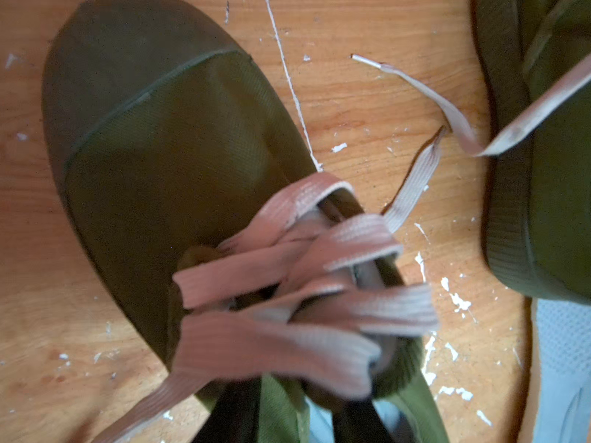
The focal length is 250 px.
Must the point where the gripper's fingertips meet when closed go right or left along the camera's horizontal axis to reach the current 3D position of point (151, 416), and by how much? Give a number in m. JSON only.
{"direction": "left", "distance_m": 0.072}

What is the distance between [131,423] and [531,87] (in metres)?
0.276

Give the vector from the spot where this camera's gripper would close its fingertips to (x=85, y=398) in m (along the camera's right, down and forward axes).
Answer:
(-0.103, 0.034, 0.027)

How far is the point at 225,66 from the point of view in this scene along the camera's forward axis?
0.096 meters

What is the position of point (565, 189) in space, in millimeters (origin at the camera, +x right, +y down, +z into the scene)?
(144, -16, 134)

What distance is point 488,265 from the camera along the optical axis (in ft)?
0.626

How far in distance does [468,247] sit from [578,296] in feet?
0.189

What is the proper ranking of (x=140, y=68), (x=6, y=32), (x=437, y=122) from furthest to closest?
(x=437, y=122), (x=6, y=32), (x=140, y=68)

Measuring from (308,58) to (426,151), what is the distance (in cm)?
9.8

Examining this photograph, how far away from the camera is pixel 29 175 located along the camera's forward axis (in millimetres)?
113

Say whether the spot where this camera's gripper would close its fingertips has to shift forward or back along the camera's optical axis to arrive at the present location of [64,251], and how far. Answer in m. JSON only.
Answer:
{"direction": "forward", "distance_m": 0.022}

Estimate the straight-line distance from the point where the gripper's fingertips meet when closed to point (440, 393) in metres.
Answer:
0.152

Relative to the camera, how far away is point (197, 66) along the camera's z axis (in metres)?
0.092

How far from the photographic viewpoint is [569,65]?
126mm

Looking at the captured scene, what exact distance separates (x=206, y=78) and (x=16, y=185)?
0.337 feet

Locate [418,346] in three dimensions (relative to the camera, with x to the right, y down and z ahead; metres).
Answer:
(0.030, 0.028, 0.061)

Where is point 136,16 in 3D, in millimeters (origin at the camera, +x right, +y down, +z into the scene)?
(-59, -71, 89)

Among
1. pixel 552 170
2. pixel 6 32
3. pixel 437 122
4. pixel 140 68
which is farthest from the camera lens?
pixel 437 122

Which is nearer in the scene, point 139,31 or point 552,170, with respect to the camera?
point 139,31

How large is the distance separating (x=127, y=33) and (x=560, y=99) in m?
0.182

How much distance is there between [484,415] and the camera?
0.643ft

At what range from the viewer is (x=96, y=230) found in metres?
0.092

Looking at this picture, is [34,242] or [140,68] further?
[34,242]

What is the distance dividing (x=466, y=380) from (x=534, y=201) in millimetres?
130

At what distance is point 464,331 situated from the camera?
0.187 metres

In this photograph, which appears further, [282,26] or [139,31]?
[282,26]

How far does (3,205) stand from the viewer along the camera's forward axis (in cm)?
11.1
